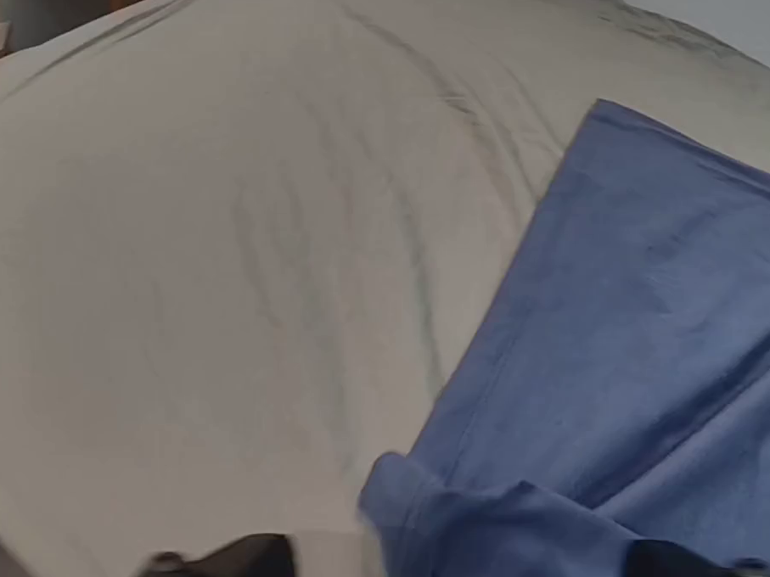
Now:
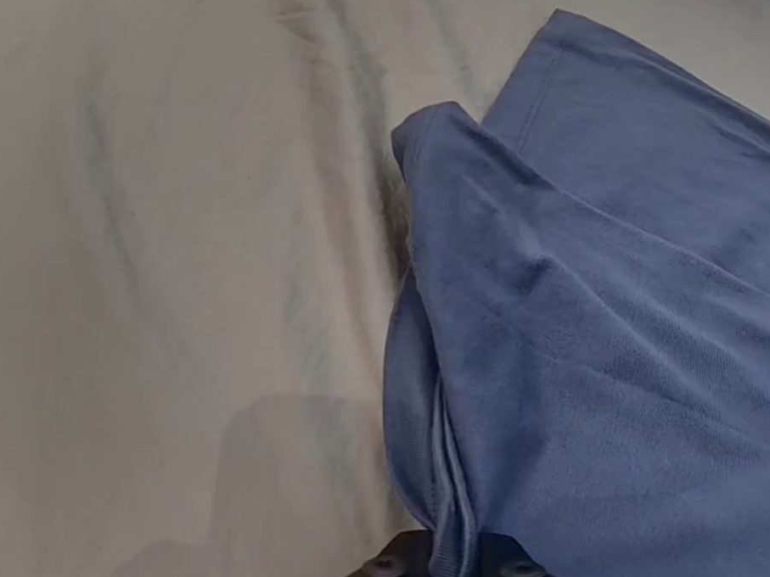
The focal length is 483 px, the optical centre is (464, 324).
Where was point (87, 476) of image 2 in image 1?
[411, 269]
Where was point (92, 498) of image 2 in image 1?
[415, 277]
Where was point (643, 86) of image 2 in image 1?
[656, 144]
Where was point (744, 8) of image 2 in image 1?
[742, 88]
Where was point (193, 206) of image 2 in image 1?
[438, 180]
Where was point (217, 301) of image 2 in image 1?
[464, 215]
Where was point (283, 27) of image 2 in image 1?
[448, 104]
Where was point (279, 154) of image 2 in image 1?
[474, 165]
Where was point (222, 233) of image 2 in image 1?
[457, 192]
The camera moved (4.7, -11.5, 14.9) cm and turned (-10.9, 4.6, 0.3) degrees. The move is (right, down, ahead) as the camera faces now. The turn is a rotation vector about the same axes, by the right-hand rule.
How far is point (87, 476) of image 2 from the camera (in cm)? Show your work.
Same point in image 1: (411, 269)
Lens distortion: too large to triangulate
Depth ≈ 9.4 cm
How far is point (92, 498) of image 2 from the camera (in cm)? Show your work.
Same point in image 1: (415, 277)
Lens distortion: too large to triangulate
Depth ≈ 9.2 cm
